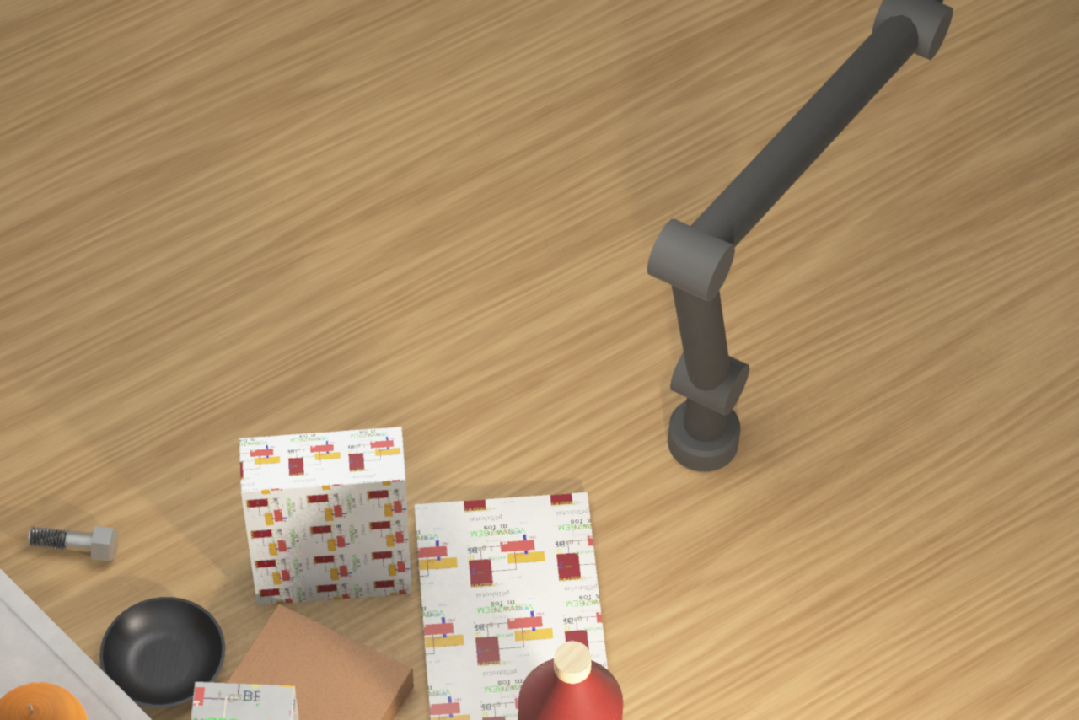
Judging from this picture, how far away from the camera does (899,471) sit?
2794 millimetres

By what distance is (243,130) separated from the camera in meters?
3.024

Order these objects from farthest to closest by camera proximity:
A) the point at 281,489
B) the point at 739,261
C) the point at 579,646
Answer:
the point at 739,261 > the point at 281,489 > the point at 579,646

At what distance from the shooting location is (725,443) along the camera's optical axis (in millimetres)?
2769

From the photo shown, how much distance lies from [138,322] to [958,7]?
960 millimetres

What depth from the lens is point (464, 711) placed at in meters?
2.626

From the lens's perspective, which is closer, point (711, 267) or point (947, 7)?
point (711, 267)

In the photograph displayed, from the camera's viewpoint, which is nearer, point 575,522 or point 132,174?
point 575,522

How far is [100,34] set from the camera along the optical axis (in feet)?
10.156

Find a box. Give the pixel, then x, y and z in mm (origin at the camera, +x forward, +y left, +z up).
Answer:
(324,670), at (2622, 196, -284)

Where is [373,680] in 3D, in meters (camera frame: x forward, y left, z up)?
(2.617, 0.151, -0.293)

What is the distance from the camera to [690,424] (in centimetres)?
275.6

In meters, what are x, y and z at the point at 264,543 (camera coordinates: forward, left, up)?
(2.610, 0.250, -0.167)

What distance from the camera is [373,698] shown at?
2.607 meters

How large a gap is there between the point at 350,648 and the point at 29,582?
0.323 m

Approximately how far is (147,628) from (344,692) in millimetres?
208

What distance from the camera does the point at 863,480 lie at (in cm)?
278.8

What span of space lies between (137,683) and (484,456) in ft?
1.331
